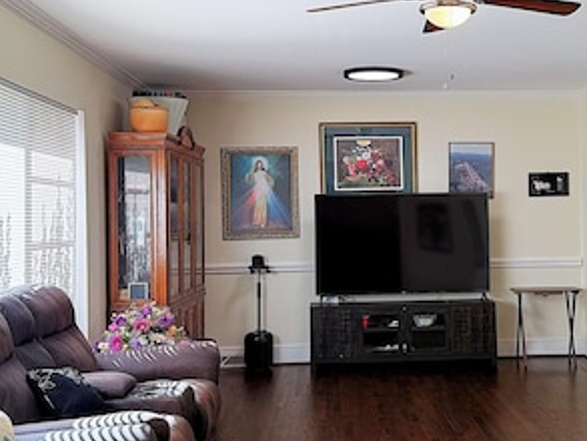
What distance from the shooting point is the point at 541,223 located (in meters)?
7.11

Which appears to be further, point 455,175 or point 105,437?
point 455,175

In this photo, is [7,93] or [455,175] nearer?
[7,93]

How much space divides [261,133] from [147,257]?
1.98 metres

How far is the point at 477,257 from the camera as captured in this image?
6.83 metres

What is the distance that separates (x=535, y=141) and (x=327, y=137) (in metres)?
1.92

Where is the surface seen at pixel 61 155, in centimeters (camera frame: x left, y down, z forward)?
(138, -40, 507)

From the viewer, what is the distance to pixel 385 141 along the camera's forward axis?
714 centimetres

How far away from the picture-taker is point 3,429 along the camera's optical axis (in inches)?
106

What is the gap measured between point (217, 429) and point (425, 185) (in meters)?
3.28

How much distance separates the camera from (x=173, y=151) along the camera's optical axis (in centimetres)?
597

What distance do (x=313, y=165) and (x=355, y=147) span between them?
41 centimetres

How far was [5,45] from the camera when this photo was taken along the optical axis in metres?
4.15

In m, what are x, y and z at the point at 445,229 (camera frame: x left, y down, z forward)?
(-1.33, 0.08, 6.82)

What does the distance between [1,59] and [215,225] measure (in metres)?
3.31

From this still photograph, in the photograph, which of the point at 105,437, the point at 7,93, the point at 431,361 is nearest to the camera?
the point at 105,437

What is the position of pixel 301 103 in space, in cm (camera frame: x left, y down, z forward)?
(-9, -106, 720)

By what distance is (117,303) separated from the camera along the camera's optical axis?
5.66 meters

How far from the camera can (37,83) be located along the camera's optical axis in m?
4.59

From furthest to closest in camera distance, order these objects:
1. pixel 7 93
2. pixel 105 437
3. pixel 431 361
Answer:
pixel 431 361
pixel 7 93
pixel 105 437

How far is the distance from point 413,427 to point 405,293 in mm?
2072

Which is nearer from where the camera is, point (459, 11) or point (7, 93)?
point (459, 11)

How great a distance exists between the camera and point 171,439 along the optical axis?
3.22m
